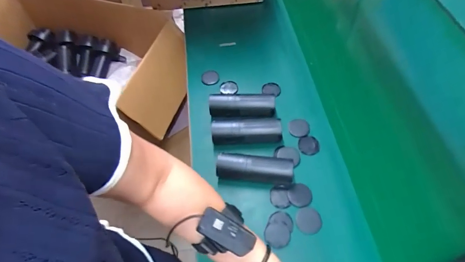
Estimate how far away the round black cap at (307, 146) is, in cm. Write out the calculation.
Endpoints: (298, 145), (319, 145)
Physical size ≈ 5.0 cm
Size in pixels = 319 − 298 = 21 px
Focal length ≈ 290 px
Depth = focal length × physical size ÷ size in pixels = 290 × 5.0 ÷ 21 = 69.0 cm
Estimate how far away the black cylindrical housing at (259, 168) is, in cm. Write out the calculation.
Endpoints: (215, 164), (293, 172)
Physical size ≈ 17.1 cm
Size in pixels = √((293 − 215)² + (172 − 164)²) = 78 px
Depth = focal length × physical size ÷ size in pixels = 290 × 17.1 ÷ 78 = 63.6 cm
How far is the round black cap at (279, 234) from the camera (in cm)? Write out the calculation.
Endpoints: (263, 235), (290, 235)
Physical size ≈ 5.3 cm
Size in pixels = 290 − 263 = 27 px
Depth = focal length × physical size ÷ size in pixels = 290 × 5.3 ÷ 27 = 56.9 cm
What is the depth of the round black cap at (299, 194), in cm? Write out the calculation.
Endpoints: (287, 195), (312, 195)
Physical size ≈ 5.3 cm
Size in pixels = 312 − 287 = 25 px
Depth = focal length × physical size ÷ size in pixels = 290 × 5.3 ÷ 25 = 61.5 cm
